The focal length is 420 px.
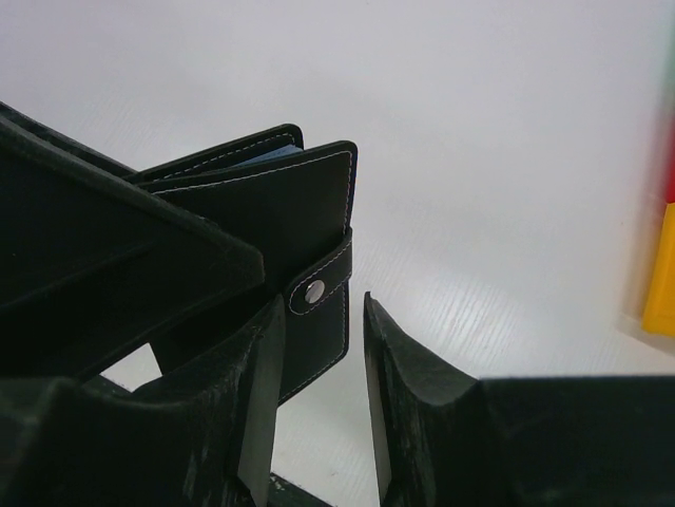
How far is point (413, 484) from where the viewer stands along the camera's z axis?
0.214 feet

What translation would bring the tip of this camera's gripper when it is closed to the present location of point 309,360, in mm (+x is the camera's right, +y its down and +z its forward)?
(-8, 28, 38)

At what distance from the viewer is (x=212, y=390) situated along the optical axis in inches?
2.87

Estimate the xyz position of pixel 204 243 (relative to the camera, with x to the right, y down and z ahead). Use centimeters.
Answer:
(-3.8, -0.3, 11.5)

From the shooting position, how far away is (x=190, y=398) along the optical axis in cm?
6.6

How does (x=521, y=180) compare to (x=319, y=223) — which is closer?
(x=319, y=223)

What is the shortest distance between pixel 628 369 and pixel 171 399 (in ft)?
1.43

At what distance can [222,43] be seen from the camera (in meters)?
0.41

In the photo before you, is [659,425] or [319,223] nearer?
[659,425]

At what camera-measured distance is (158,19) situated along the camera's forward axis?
416 millimetres

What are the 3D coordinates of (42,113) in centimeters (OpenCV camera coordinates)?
(-29.0, -13.9, 39.9)

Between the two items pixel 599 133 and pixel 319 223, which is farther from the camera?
pixel 599 133

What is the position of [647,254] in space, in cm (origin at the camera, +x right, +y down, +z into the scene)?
(29.6, -0.2, 39.5)

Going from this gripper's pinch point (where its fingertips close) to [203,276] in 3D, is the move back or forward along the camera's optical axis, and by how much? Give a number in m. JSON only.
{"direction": "back", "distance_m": 0.031}

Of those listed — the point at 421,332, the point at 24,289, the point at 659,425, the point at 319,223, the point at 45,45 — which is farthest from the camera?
the point at 45,45

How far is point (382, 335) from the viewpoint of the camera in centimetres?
10.7

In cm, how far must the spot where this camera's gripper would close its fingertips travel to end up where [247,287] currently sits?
3.1

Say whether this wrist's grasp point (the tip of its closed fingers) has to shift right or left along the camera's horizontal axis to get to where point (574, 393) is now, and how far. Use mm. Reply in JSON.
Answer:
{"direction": "right", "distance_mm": 25}

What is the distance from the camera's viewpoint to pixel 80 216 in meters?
0.09

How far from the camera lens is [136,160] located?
395mm

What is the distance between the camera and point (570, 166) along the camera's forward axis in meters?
0.41

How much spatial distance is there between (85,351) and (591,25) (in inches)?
20.84

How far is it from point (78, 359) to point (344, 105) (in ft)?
1.19

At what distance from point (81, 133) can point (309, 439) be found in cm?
36.0

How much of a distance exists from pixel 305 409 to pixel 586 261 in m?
0.30

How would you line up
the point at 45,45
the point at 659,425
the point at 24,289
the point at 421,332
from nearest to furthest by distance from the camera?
the point at 659,425, the point at 24,289, the point at 421,332, the point at 45,45

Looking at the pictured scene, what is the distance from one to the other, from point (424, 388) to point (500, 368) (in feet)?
1.12
